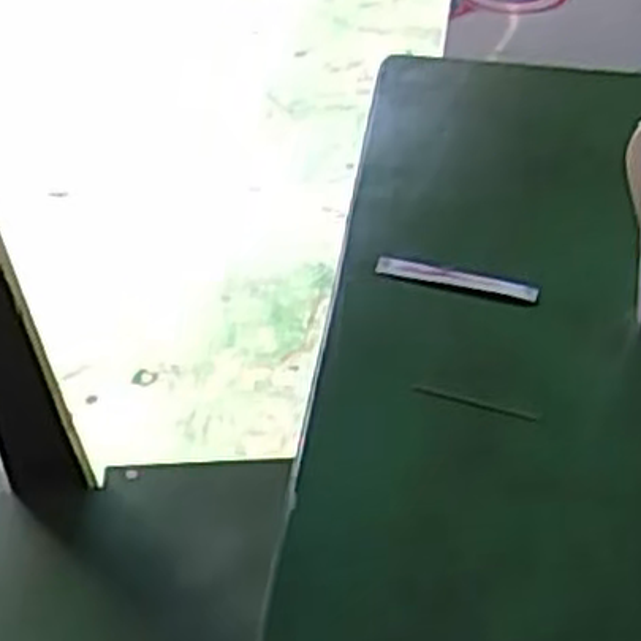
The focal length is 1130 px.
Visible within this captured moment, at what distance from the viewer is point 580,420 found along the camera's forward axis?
1.860 feet

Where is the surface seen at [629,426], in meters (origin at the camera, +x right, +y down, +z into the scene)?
(0.155, 0.053, 0.561)

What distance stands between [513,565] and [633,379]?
14.1cm

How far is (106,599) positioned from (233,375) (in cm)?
76.1

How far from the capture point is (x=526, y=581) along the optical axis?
0.491 meters

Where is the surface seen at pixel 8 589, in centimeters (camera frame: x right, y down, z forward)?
(-21.6, 18.7, 79.8)

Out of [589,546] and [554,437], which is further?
[554,437]

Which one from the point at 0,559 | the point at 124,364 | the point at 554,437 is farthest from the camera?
the point at 124,364

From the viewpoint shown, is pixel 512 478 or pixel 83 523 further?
pixel 83 523

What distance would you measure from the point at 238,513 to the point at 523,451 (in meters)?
0.312

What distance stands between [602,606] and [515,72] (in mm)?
485

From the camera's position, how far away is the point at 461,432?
1.854ft

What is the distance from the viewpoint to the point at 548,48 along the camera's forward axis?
106.1 cm

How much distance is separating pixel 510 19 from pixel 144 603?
0.623m

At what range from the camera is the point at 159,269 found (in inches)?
74.81

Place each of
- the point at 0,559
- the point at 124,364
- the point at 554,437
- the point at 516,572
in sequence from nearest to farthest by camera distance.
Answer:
1. the point at 516,572
2. the point at 554,437
3. the point at 0,559
4. the point at 124,364

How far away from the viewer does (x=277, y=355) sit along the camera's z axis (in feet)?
5.081

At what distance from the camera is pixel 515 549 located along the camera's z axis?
505mm

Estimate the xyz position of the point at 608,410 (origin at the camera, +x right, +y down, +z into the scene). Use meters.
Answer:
(0.147, 0.046, 0.570)

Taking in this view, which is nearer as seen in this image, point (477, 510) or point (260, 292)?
point (477, 510)

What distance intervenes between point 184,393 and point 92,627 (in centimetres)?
75.7

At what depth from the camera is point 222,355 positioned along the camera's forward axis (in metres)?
1.560

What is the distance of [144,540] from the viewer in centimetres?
81.2
